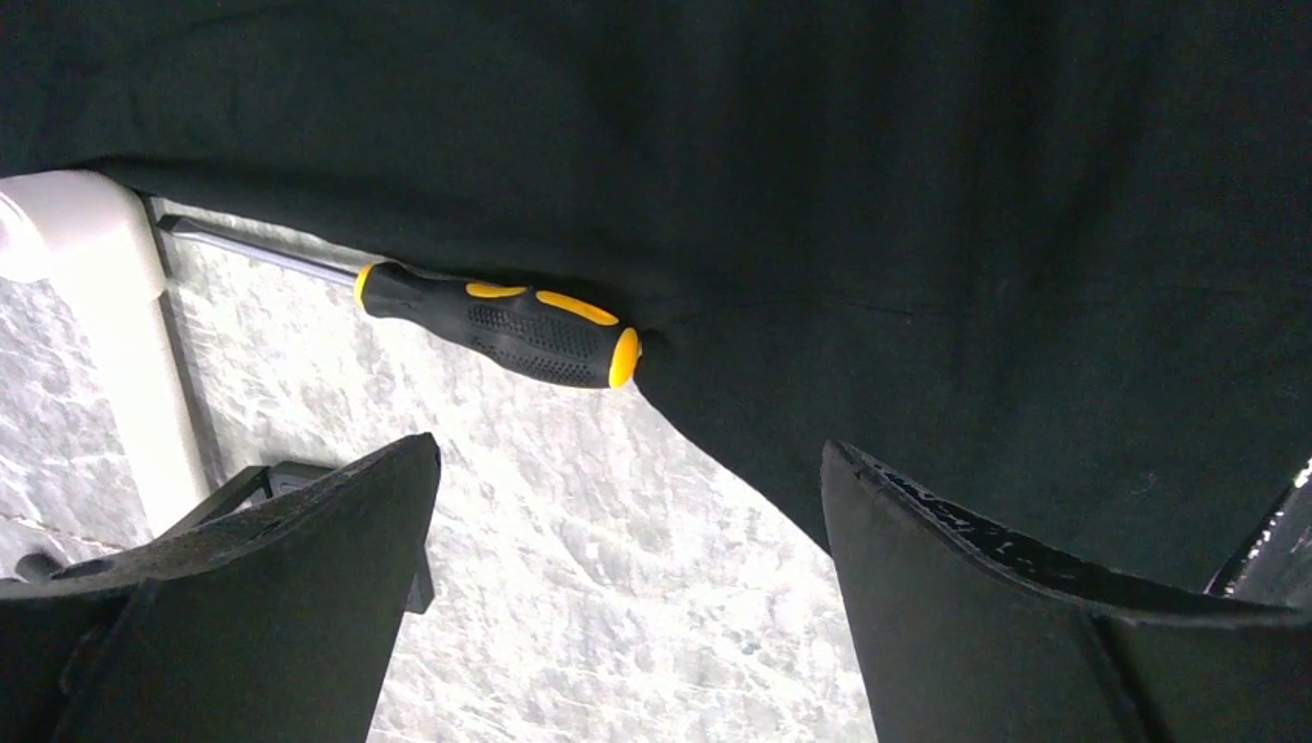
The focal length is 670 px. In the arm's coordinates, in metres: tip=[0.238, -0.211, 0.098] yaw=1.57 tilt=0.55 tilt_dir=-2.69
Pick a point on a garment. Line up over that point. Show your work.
Garment: pixel (932, 215)
Going straight down, the gripper lands at: (698, 340)
Gap right in the image: about 0.065 m
Gap up in the image: about 0.043 m
Image right, in the arm's axes = (cos(yaw), sin(yaw)) = (cos(1.57), sin(1.57)) = (0.001, 1.000)
Image up, in the arm's axes = (-sin(yaw), cos(yaw)) = (-1.000, 0.001)
Move = gap right * image right + gap up * image up = 0.065 * (0.001, 1.000) + 0.043 * (-1.000, 0.001) = (-0.043, 0.065) m
New position = tip + move = (0.238, -0.211) + (-0.043, 0.065) = (0.195, -0.146) m
Length of the move = sqrt((-0.043)^2 + 0.065^2) = 0.078 m
Lined up already (within 0.02 m)? 0.078 >= 0.02, so no
